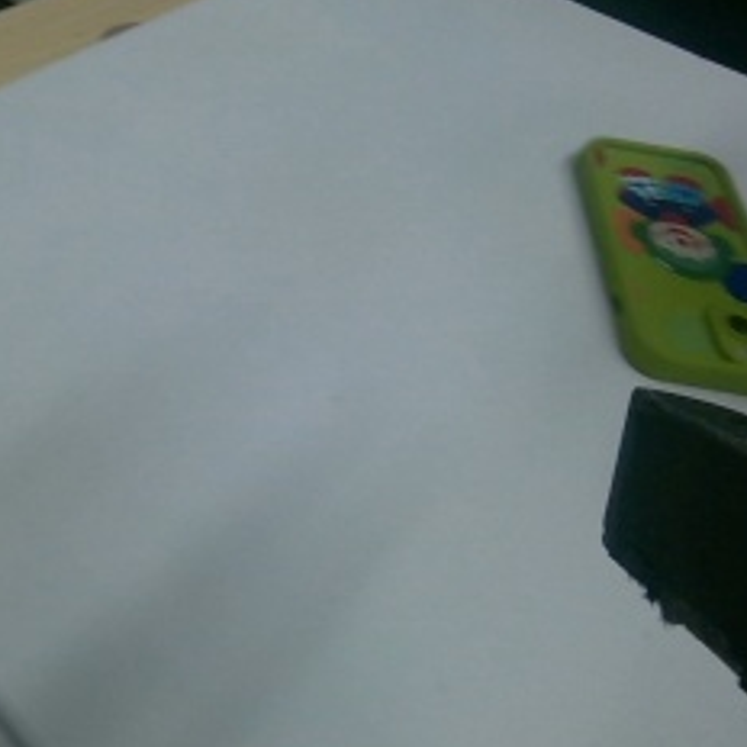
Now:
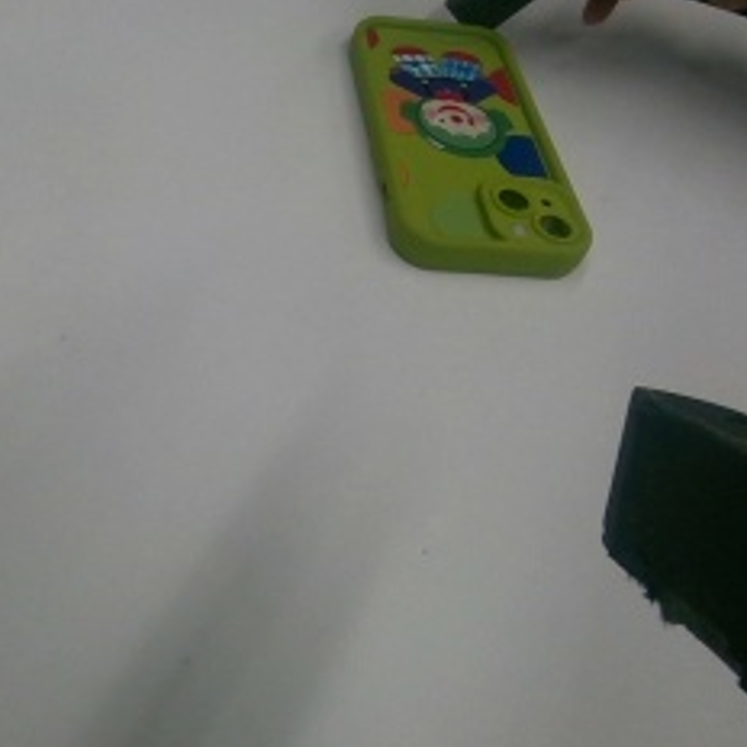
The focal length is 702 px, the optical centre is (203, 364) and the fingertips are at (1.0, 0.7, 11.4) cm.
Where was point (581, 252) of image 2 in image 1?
out of view
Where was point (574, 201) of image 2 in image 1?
out of view
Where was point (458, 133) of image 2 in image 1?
[684, 255]
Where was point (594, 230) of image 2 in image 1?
out of view
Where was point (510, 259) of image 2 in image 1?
[737, 379]
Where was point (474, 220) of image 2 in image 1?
[704, 340]
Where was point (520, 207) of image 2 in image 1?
[746, 333]
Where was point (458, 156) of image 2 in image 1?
[686, 277]
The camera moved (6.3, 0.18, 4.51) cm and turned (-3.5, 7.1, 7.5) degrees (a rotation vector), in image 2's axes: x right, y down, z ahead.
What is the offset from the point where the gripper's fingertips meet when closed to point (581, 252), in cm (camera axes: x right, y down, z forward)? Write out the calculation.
Same point in image 1: out of view, so can't triangulate
Depth ≈ 25.6 cm
Right of the camera = (x - centre x) · depth / focal length = (581 - 203) · 25.6 / 702 = 13.8 cm
Down from the camera = (y - centre y) · depth / focal length = (252 - 364) · 25.6 / 702 = -4.1 cm
From the fingertips = (right, down, depth) - fingertips = (13.8, -4.1, 25.6) - (1.0, 0.7, 11.4) = (12.8, -4.8, 14.2) cm
If I closed now, would that point be between the fingertips? no
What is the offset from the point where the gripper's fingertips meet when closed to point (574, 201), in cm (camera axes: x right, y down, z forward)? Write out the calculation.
Same point in image 1: out of view, so can't triangulate
Depth ≈ 26.7 cm
Right of the camera ≈ 14.3 cm
Down from the camera ≈ -6.3 cm
From the fingertips = (right, down, depth) - fingertips = (14.3, -6.3, 26.7) - (1.0, 0.7, 11.4) = (13.3, -7.0, 15.3) cm
If I closed now, would that point be between the fingertips? no
